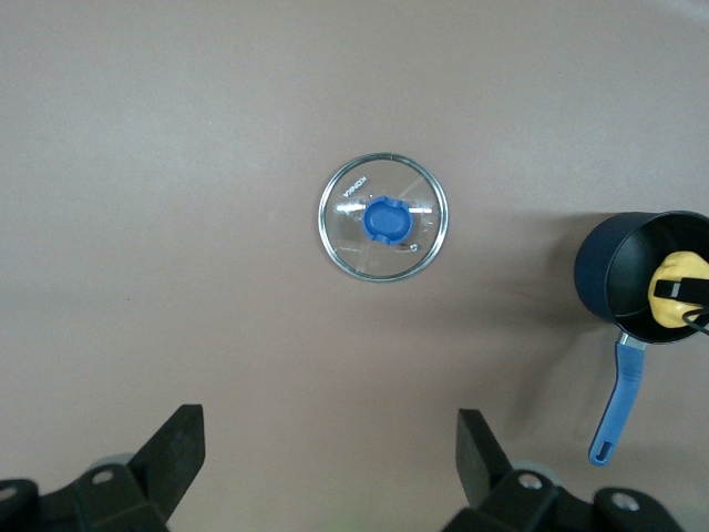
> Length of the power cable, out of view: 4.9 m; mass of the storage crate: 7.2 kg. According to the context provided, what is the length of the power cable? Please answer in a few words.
4.9 m
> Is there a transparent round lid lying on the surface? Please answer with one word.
Yes
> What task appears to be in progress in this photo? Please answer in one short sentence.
A yellow object appears to be in the process of being placed into or taken out of a pot.
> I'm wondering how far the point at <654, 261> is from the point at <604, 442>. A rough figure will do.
Approx. 262 mm
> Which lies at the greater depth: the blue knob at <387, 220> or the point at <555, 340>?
The point at <555, 340>
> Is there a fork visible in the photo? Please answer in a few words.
No, there is no fork.
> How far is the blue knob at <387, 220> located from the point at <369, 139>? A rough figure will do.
Approx. 116 mm
